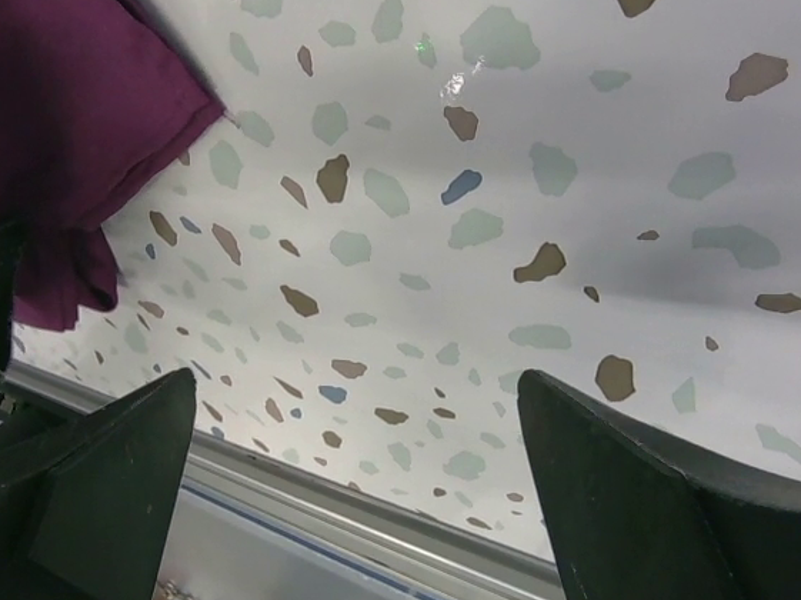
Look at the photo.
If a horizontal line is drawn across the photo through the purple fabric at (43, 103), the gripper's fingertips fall below it.
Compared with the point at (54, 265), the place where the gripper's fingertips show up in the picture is lower.
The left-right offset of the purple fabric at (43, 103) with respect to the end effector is 13 centimeters to the left.
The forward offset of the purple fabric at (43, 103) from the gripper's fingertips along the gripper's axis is 13 centimeters.
